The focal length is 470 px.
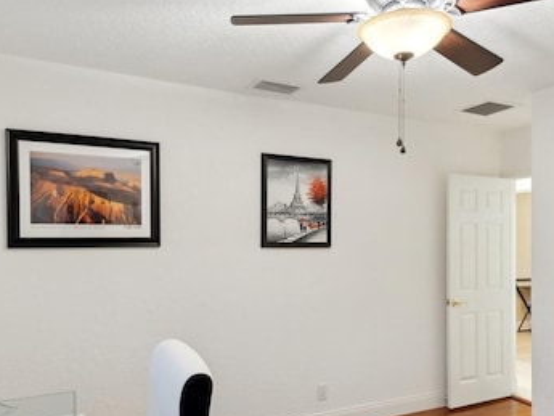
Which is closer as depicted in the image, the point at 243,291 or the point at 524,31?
the point at 524,31

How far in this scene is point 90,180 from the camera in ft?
9.32

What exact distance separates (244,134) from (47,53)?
1.25m

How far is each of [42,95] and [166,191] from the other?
87 centimetres

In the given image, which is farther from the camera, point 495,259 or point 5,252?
point 495,259

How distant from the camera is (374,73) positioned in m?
2.87

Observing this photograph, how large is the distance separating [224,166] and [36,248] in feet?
4.04

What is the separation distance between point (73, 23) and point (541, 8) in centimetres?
212

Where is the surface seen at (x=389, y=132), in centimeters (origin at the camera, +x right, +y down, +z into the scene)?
(92, -61, 381)

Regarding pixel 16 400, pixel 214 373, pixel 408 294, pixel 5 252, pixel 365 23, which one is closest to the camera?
pixel 365 23

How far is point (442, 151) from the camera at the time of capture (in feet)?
13.2

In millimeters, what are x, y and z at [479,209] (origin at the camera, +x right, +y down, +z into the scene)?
(1778, 18, 4049)

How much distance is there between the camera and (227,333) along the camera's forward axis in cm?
319

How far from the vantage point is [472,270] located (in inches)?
157

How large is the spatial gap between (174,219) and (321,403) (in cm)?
176

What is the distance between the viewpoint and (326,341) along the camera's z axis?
3511 mm

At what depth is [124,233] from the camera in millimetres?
2912

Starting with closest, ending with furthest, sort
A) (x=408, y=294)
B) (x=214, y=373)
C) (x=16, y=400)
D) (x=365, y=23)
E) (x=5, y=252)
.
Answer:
(x=365, y=23) < (x=16, y=400) < (x=5, y=252) < (x=214, y=373) < (x=408, y=294)

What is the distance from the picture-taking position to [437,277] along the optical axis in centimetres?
397

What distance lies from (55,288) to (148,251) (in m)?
0.55

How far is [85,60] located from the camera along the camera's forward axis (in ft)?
8.99

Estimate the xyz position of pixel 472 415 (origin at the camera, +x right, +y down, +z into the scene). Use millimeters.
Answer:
(1601, 1690, 3708)

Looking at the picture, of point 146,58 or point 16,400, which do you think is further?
point 146,58
